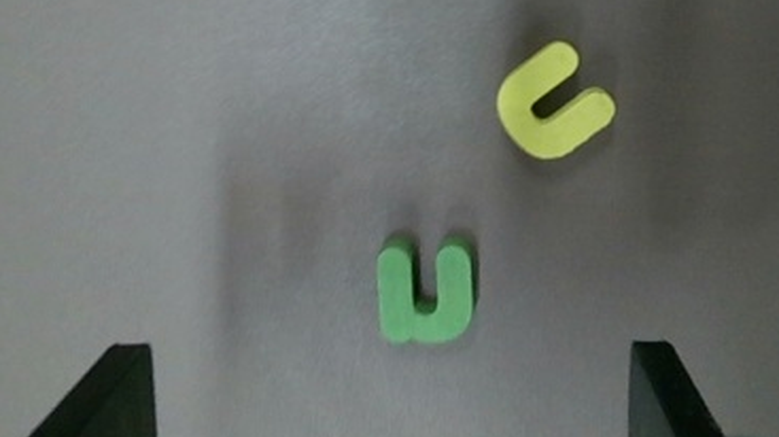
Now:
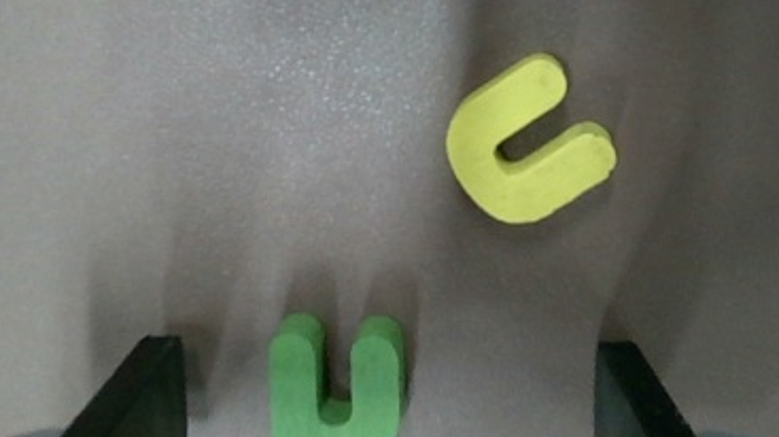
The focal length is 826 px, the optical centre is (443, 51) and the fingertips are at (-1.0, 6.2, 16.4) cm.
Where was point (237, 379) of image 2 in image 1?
[354, 283]
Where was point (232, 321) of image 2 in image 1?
[348, 238]
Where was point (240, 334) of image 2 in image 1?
[355, 248]
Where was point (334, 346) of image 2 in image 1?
[421, 258]
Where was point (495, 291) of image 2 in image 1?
[537, 211]
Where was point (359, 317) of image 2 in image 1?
[440, 234]
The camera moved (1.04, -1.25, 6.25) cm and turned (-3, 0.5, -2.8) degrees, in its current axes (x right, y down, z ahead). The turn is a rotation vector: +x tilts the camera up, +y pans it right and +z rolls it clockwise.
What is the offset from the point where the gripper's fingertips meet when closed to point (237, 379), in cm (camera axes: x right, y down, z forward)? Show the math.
Same point in image 1: (354, 283)
Lens distortion: small
With the camera's turn undone = (354, 283) rotated by (3, -0.5, 2.8) degrees = (338, 232)
Disparity in y = 232 − 379 = -147 px
Pixels from centre = 232 − 51 = 181 px
Depth = (focal length × move down − pixels from centre × move ahead) / disparity = (826 × (-1.25) − 181 × 6.25) / (-147) = (-1032.5 − 1131.25) / (-147) = -2163.75 / (-147) = 14.7 cm
Right of the camera = (x − centre x) × depth / focal length = (237 − 443) × 14.7 / 826 = -3.7 cm
Down from the camera = (y − centre y) × depth / focal length = (379 − 51) × 14.7 / 826 = 5.8 cm
Offset = (right, down, depth) − fingertips = (-3.7, 5.8, 14.7) − (-1.0, 6.2, 16.4) = (-2.7, -0.4, -1.7) cm
Would closing now pinch that exact spot? maybe
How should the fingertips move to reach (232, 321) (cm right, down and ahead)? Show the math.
Same point in image 1: (348, 238)
Lens distortion: small
With the camera's turn undone = (348, 238) rotated by (3, -0.5, 2.8) degrees = (334, 188)
Disparity in y = 188 − 321 = -133 px
Pixels from centre = 188 − 51 = 137 px
Depth = (focal length × move down − pixels from centre × move ahead) / disparity = (826 × (-1.25) − 137 × 6.25) / (-133) = (-1032.5 − 856.25) / (-133) = -1888.75 / (-133) = 14.2 cm
Right of the camera = (x − centre x) × depth / focal length = (232 − 443) × 14.2 / 826 = -3.6 cm
Down from the camera = (y − centre y) × depth / focal length = (321 − 51) × 14.2 / 826 = 4.6 cm
Offset = (right, down, depth) − fingertips = (-3.6, 4.6, 14.2) − (-1.0, 6.2, 16.4) = (-2.6, -1.6, -2.2) cm
Would closing now pinch that exact spot? maybe
